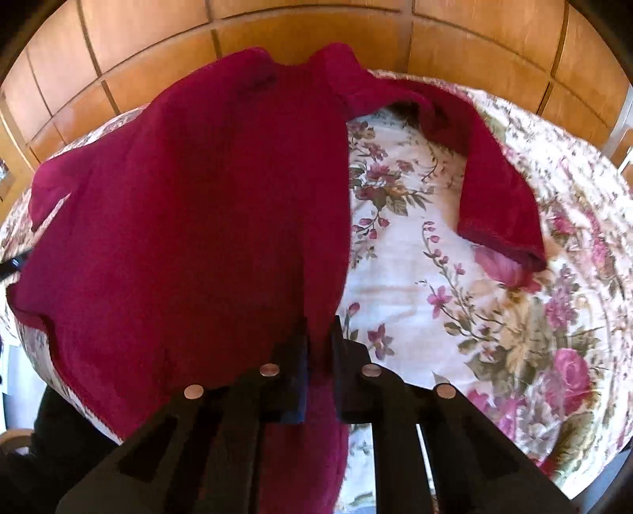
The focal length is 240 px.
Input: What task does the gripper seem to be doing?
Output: It seems to be handling or folding a dark red garment or cloth.
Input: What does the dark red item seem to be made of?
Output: Soft fabric
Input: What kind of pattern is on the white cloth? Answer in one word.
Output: Floral
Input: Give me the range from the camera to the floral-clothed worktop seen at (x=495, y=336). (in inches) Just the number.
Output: 5.0
